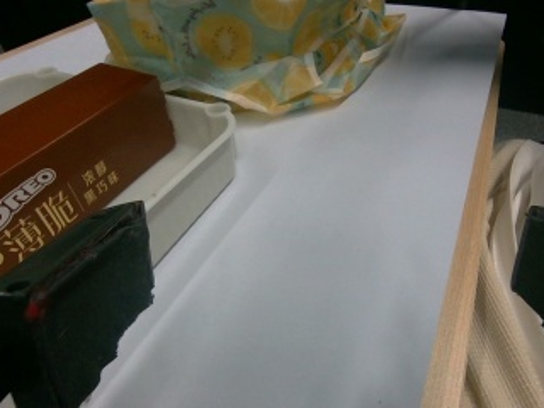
Query: Depth of the box at (48,162) from the viewer?
Result: 19.0 cm
Query: Report the depth value at the cloth at (252,41).
Result: 28.5 cm
Query: Which sits closer to the camera, the point at (388,107) or the point at (500,56), in this frame?
Result: the point at (388,107)
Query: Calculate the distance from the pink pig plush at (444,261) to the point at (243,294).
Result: I can't tell, because I don't see any pink pig plush.
